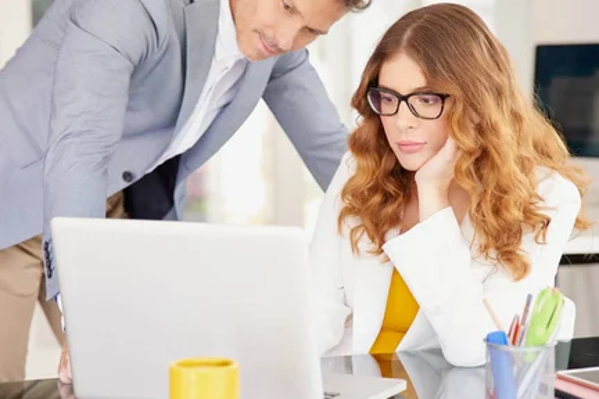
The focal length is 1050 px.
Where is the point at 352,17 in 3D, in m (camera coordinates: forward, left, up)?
(4.74, -0.24, 0.83)

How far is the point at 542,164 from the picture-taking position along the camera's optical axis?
1956mm

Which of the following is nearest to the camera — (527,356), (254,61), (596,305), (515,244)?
(527,356)

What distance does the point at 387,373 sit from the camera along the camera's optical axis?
152 centimetres

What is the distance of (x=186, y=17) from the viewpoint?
2099mm

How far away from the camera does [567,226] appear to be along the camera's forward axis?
6.08 ft

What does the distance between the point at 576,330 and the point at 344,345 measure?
8.06 feet

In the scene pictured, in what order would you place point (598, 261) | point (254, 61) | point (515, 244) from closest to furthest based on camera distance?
point (515, 244)
point (254, 61)
point (598, 261)

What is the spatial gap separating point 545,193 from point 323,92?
80 cm

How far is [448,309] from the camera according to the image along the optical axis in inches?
65.7

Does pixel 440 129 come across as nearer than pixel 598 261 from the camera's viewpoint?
Yes

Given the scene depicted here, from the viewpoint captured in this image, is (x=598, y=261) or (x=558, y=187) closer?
(x=558, y=187)

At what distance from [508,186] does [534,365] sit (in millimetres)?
726

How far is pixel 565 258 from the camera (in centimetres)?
290

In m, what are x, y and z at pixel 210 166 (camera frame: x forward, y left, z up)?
(4.55, 0.39, 0.14)

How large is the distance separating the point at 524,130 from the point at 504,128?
0.10 m

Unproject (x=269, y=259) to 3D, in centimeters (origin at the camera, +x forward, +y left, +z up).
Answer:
(114, 3, -7)

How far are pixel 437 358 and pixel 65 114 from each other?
753mm

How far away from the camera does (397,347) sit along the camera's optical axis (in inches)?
75.2

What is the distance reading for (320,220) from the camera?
2060 mm

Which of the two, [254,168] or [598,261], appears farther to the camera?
[254,168]

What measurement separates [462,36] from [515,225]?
1.15 feet

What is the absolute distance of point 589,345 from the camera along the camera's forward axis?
1678mm
